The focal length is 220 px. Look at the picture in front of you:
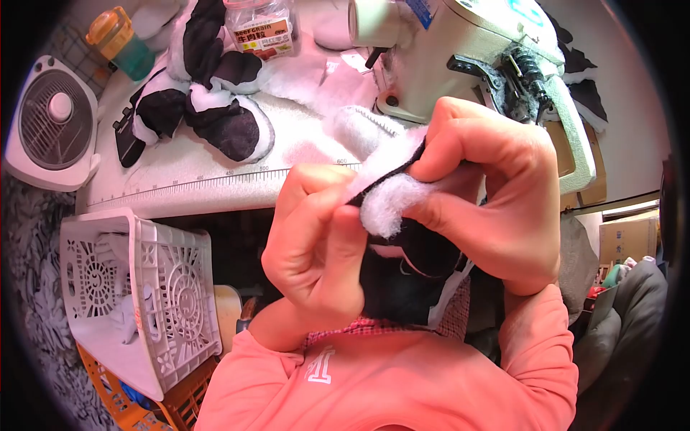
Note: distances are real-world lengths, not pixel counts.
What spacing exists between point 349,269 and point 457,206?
0.194ft

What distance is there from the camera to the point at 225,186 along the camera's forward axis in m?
0.267

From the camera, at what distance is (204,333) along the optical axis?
1.278ft

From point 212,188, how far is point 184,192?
0.053 metres

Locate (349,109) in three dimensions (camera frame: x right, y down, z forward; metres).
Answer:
(0.008, -0.094, 0.190)

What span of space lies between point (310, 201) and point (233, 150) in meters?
0.197

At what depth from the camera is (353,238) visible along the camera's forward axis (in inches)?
4.01

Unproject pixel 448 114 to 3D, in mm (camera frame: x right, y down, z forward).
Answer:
(52, -46, 90)

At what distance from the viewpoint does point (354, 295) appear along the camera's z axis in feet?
0.364

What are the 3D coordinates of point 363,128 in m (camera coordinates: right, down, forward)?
(0.019, -0.071, 0.181)

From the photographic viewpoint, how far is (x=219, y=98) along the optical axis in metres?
0.227

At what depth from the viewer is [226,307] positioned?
45.7 cm

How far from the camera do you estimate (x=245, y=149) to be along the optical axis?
0.243 m

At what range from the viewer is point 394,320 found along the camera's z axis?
12.34 inches

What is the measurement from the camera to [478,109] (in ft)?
0.277
